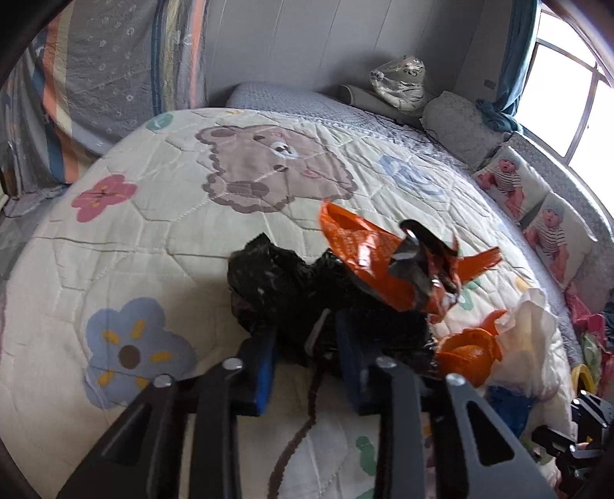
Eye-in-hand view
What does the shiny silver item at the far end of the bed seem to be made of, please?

It seems to be made of crinkled foil or metallic plastic.

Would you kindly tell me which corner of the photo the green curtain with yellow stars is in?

No such curtain; the one by the window is plain blue

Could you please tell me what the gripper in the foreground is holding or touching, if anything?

Seemingly a crumpled black plastic bag

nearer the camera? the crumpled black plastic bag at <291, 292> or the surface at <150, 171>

the crumpled black plastic bag at <291, 292>

